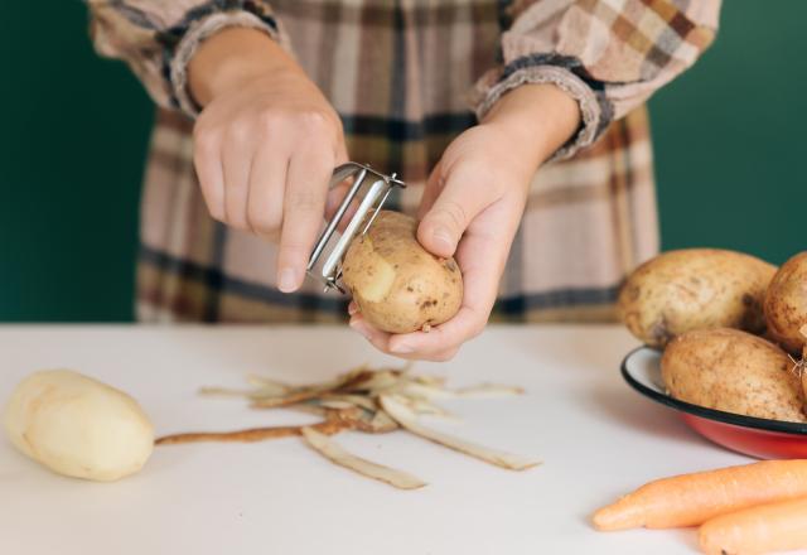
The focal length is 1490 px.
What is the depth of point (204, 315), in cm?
115.4
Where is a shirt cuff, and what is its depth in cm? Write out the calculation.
Position in the image: (560, 80)
Opposite edges: (483, 77), (609, 121)
Apparent size = √((609 - 483)² + (121 - 77)²) = 133 px
Actual size ≈ 7.9 cm
Distance from the camera = focal length × actual size / apparent size = 1490 × 7.9 / 133 = 88.5 cm
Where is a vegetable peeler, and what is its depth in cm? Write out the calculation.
Position in the image: (356, 222)
Opposite edges: (319, 280), (373, 169)
Apparent size = √((373 - 319)² + (280 - 169)²) = 123 px
Actual size ≈ 6.1 cm
Distance from the camera = focal length × actual size / apparent size = 1490 × 6.1 / 123 = 73.9 cm
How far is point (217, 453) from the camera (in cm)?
75.6
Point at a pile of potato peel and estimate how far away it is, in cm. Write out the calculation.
Position in the image: (365, 413)
Opposite edges: (160, 439), (539, 462)
Apparent size = √((539 - 160)² + (462 - 439)²) = 380 px
Actual size ≈ 20.8 cm
Distance from the camera = focal length × actual size / apparent size = 1490 × 20.8 / 380 = 81.6 cm
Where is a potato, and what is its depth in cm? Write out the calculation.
Position in the image: (694, 294)
Opposite edges: (618, 307), (769, 281)
Apparent size = √((769 - 618)² + (307 - 281)²) = 153 px
Actual size ≈ 8.4 cm
Distance from the camera = focal length × actual size / apparent size = 1490 × 8.4 / 153 = 81.8 cm
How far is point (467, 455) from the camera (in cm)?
75.5
